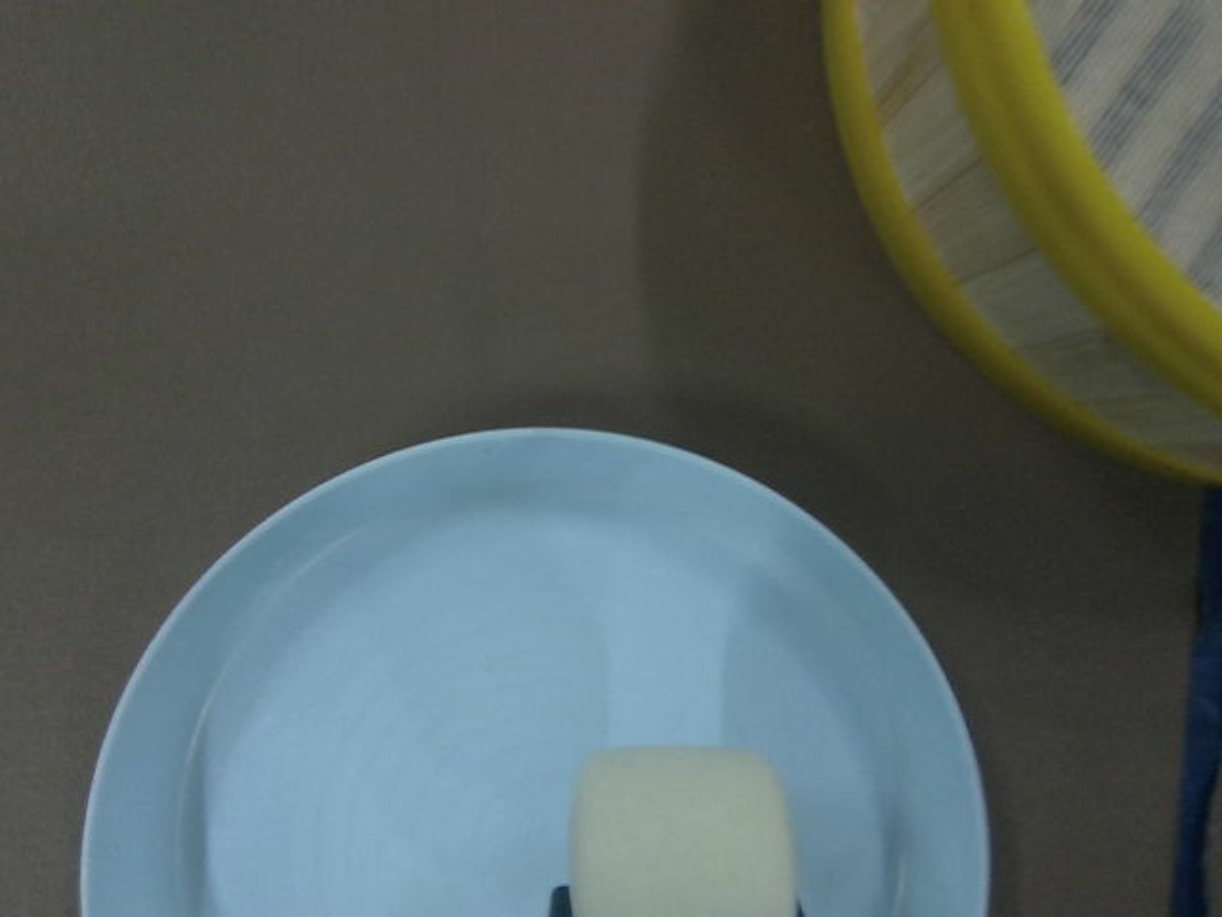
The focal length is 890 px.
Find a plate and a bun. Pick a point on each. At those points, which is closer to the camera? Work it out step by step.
Plate: pixel (422, 652), depth ≈ 19.7 cm
Bun: pixel (686, 833), depth ≈ 13.1 cm
Compare the depths: 13.1 < 19.7
Closer to the camera: bun
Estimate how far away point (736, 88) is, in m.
0.20
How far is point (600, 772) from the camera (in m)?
0.14
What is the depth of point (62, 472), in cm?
20.0
